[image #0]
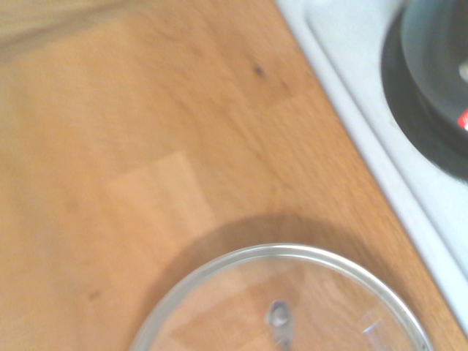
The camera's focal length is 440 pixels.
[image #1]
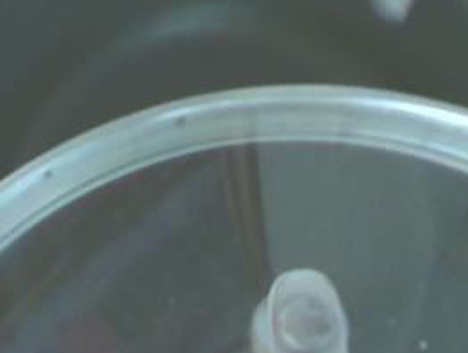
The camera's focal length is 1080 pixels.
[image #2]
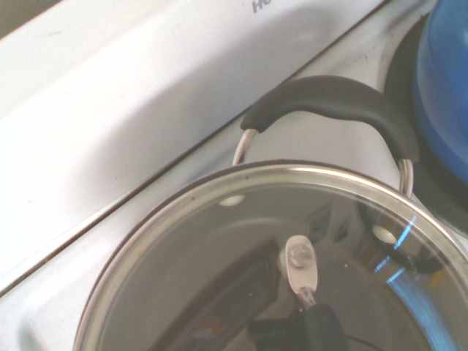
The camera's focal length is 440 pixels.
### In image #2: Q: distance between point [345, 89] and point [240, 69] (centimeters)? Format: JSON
{"estimate_cm": 7.1}

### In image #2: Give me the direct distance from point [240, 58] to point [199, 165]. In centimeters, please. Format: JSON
{"estimate_cm": 7.4}

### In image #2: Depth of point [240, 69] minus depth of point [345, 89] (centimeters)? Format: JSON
{"estimate_cm": 5.2}

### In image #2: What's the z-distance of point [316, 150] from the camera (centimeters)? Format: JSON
{"estimate_cm": 28.6}

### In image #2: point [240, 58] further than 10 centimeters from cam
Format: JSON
{"estimate": true}

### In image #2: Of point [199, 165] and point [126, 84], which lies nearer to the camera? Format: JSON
{"estimate": "point [126, 84]"}

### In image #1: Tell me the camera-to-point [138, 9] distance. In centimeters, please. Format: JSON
{"estimate_cm": 33.3}

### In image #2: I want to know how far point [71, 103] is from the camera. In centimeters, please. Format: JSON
{"estimate_cm": 18.3}

